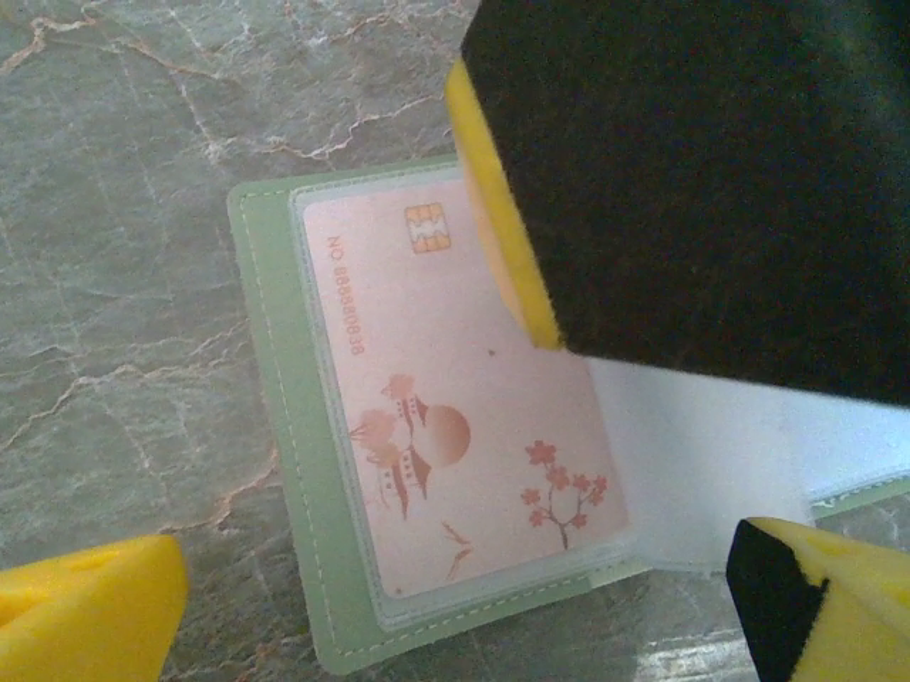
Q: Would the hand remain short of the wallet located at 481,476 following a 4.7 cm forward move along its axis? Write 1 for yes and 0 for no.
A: 0
